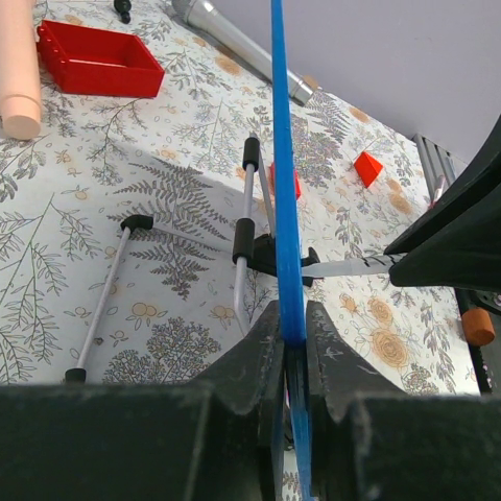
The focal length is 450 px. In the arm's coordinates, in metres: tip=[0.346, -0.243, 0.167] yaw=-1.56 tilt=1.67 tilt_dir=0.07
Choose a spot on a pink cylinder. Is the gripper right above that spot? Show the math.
Pink cylinder: pixel (15, 60)
Going straight down, the gripper lands at: (162, 474)
Offset right in the picture ≈ -0.195 m
Offset up in the picture ≈ 0.270 m
Picture right, in the arm's axes = (cos(yaw), sin(yaw)) = (cos(-1.56), sin(-1.56)) = (0.011, -1.000)
Picture up, in the arm's axes = (-sin(yaw), cos(yaw)) = (1.000, 0.011)
Move = offset right × picture right + offset up × picture up = -0.195 × (0.011, -1.000) + 0.270 × (1.000, 0.011) = (0.268, 0.198) m
Goal = tip + move = (0.346, -0.243) + (0.268, 0.198) = (0.614, -0.045) m
Distance to move = √(0.268² + 0.198²) = 0.333 m
Lined up (within 0.02 m)? 0.333 ≥ 0.02, so no
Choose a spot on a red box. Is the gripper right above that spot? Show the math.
Red box: pixel (89, 47)
Going straight down, the gripper lands at: (162, 474)
Offset right in the picture ≈ -0.170 m
Offset up in the picture ≈ 0.375 m
Picture right, in the arm's axes = (cos(yaw), sin(yaw)) = (cos(-1.56), sin(-1.56)) = (0.011, -1.000)
Picture up, in the arm's axes = (-sin(yaw), cos(yaw)) = (1.000, 0.011)
Move = offset right × picture right + offset up × picture up = -0.170 × (0.011, -1.000) + 0.375 × (1.000, 0.011) = (0.373, 0.174) m
Goal = tip + move = (0.346, -0.243) + (0.373, 0.174) = (0.719, -0.069) m
Distance to move = √(0.373² + 0.174²) = 0.412 m
Lined up (within 0.02 m)? 0.412 ≥ 0.02, so no
